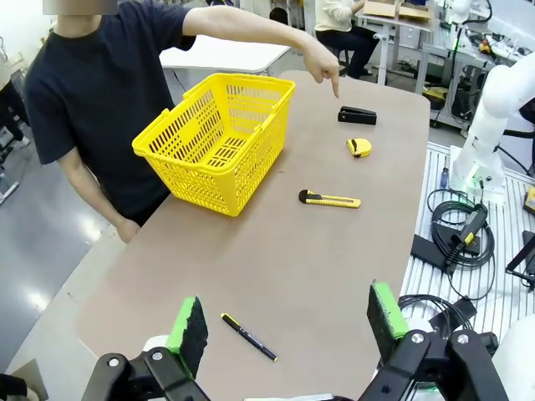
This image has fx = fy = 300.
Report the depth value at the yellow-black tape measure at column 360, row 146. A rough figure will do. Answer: Somewhere near 78 centimeters.
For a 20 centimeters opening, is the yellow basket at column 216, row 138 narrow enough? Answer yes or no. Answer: No.
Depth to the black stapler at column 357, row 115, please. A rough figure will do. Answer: It's roughly 87 centimeters from the lens.
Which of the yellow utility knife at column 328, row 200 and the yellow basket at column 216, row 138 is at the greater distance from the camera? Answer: The yellow basket is deeper.
